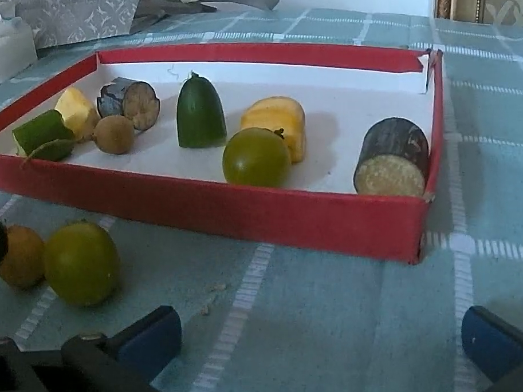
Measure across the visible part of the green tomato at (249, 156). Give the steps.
Real size ≈ 3.4 cm
Edges: (223, 154), (290, 160)
Size in pixels = √((290 − 223)² + (160 − 154)²) = 67 px
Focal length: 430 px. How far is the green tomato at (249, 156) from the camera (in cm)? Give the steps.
Distance = focal length × real size / size in pixels = 430 × 3.4 / 67 = 21.8 cm
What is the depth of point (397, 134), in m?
0.200
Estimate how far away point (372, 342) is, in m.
0.152
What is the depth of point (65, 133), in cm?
24.6
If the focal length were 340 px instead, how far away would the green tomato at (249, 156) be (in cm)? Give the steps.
Distance = focal length × real size / size in pixels = 340 × 3.4 / 67 = 17.3 cm
